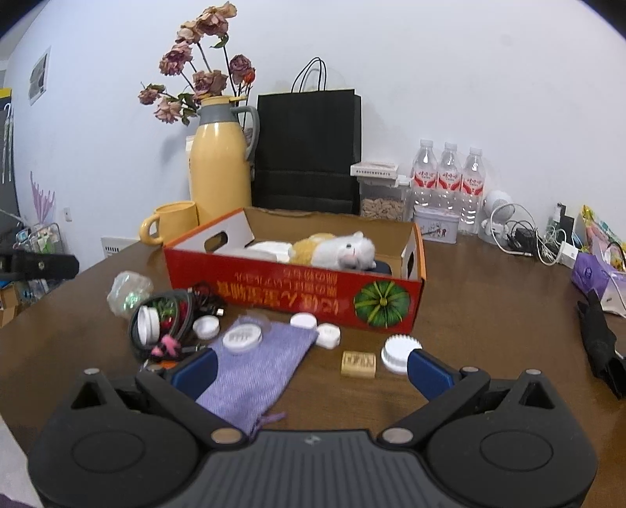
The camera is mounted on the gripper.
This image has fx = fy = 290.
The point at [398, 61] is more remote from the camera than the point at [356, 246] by 20.2 cm.
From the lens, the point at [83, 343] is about 27.2 cm away.
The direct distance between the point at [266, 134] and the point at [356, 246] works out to 47.0 cm.
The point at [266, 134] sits 65.1 cm from the camera.
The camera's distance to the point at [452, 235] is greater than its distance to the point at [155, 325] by 32.3 cm.
